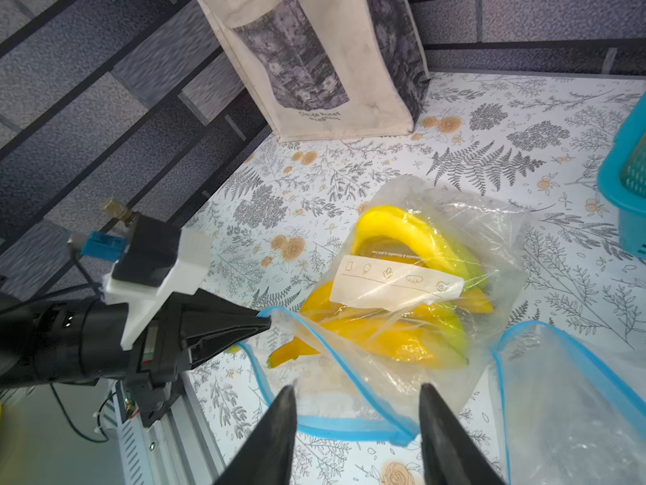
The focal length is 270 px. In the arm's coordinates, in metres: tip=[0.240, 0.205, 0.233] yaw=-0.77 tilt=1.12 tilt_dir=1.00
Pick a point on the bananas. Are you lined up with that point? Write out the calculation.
Bananas: at (402, 235)
Spot straight below the gripper: (441, 435)
Gap right in the picture ≈ -0.001 m
Gap up in the picture ≈ 0.170 m
Picture right, in the arm's axes = (cos(yaw), sin(yaw)) = (cos(-0.77), sin(-0.77)) = (0.718, -0.696)
Picture up, in the arm's axes = (-sin(yaw), cos(yaw)) = (0.696, 0.718)
Move = gap right · picture right + gap up · picture up = -0.001 · (0.718, -0.696) + 0.170 · (0.696, 0.718) = (0.118, 0.123) m
Target = tip + move = (0.240, 0.205) + (0.118, 0.123) = (0.358, 0.328) m
Length of the move = √(0.118² + 0.123²) = 0.170 m
Lined up (within 0.02 m)? 0.170 ≥ 0.02, so no
